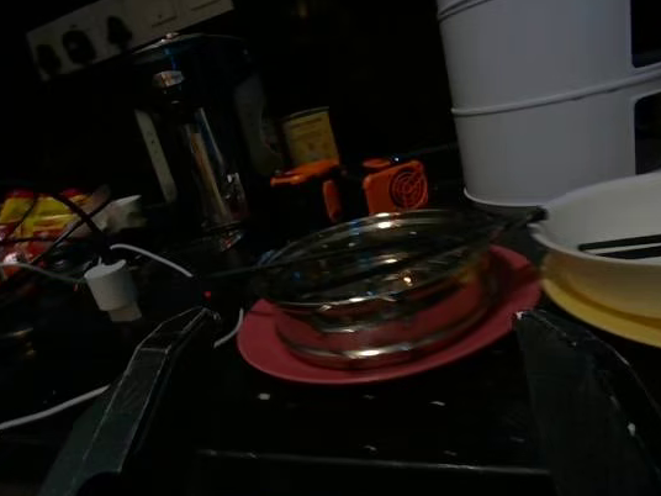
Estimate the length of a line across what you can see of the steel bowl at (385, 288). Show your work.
Physical span ~ 14.4 cm
Edges: (274, 320), (488, 260)
Span in the image = sqrt((488 - 274)**2 + (320 - 260)**2) = 222 px
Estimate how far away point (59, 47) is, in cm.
87.8
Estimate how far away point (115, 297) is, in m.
0.414
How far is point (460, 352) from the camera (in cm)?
27.1
